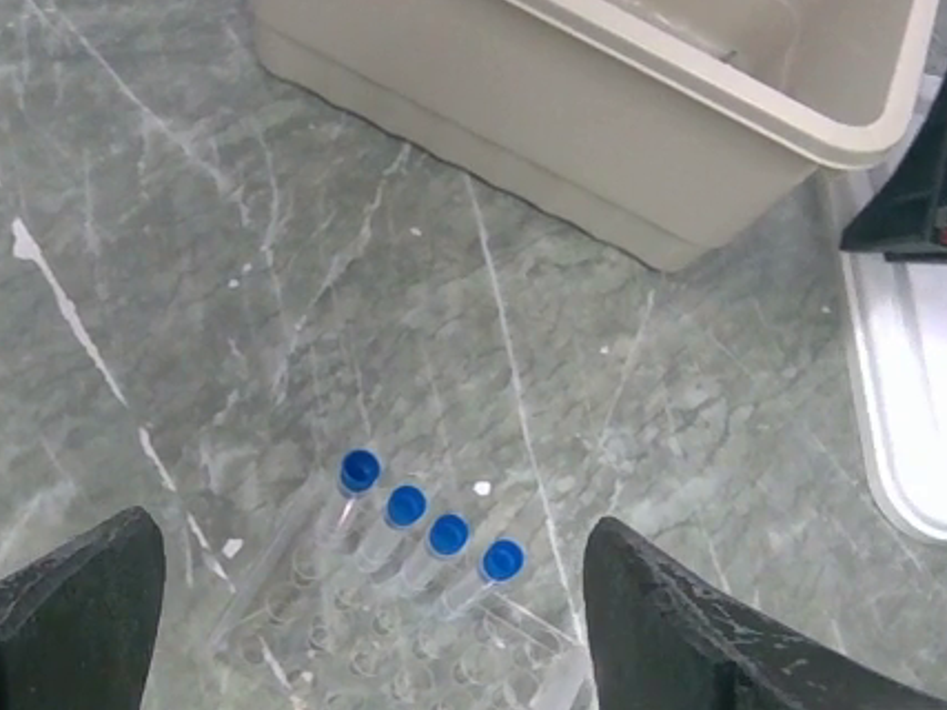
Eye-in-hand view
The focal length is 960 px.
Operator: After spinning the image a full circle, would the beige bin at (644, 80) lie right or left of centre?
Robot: right
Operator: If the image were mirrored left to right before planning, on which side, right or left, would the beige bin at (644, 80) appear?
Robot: left
